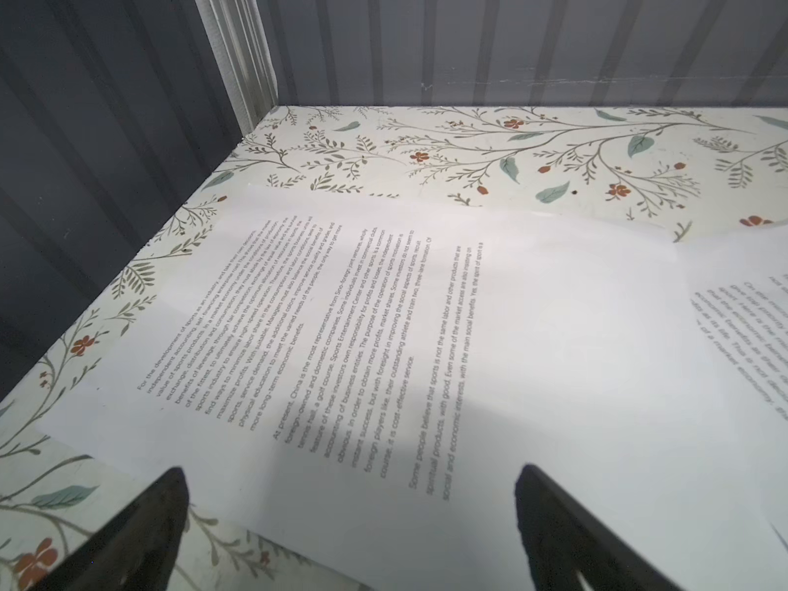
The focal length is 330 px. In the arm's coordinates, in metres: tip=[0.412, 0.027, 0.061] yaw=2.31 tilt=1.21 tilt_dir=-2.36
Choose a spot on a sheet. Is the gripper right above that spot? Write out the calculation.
Sheet: pixel (377, 351)
Where the gripper would land: (364, 523)
Offset right in the picture ≈ 0.011 m
Offset up in the picture ≈ 0.071 m
Picture right, in the arm's axes = (cos(yaw), sin(yaw)) = (cos(2.31), sin(2.31)) = (-0.674, 0.739)
Picture up, in the arm's axes = (-sin(yaw), cos(yaw)) = (-0.739, -0.674)
Move = offset right × picture right + offset up × picture up = 0.011 × (-0.674, 0.739) + 0.071 × (-0.739, -0.674) = (-0.060, -0.040) m
New position = tip + move = (0.412, 0.027) + (-0.060, -0.040) = (0.352, -0.013) m
Length of the move = √((-0.060)² + (-0.040)²) = 0.072 m
Lined up (within 0.02 m)? 0.072 ≥ 0.02, so no
